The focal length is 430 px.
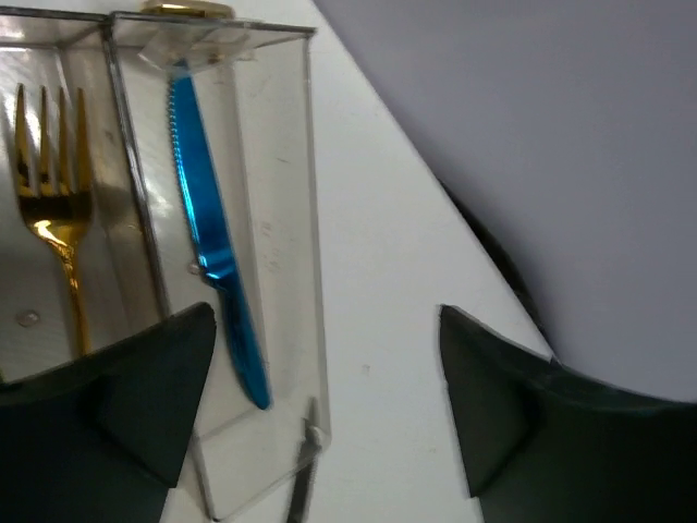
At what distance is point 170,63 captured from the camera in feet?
0.606

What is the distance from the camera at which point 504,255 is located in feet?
1.571

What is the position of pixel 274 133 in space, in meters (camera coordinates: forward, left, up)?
(0.242, 0.037, 0.075)

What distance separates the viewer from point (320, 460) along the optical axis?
13.96 inches

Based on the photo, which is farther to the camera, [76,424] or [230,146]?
[230,146]

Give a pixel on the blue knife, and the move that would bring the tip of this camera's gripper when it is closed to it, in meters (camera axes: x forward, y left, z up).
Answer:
(212, 234), offset (0.082, 0.064, 0.033)

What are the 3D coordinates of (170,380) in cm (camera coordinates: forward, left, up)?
(11.2, 4.5, -3.0)

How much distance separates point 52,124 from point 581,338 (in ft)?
2.123

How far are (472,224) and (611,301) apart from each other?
164mm

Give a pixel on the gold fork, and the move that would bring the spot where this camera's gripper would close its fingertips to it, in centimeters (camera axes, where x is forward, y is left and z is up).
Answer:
(57, 218), offset (2.6, 11.2, 3.6)

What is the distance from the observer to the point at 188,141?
8.26 inches

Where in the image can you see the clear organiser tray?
(313, 196)

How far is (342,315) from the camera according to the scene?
327 millimetres

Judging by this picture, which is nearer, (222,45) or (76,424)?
(76,424)

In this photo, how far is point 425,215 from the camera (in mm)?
365

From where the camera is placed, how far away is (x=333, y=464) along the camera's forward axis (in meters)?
0.369

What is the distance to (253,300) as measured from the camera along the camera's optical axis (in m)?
0.265

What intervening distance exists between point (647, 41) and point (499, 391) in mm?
173

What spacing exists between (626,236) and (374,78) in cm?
21.6

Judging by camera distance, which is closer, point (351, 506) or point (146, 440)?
point (146, 440)
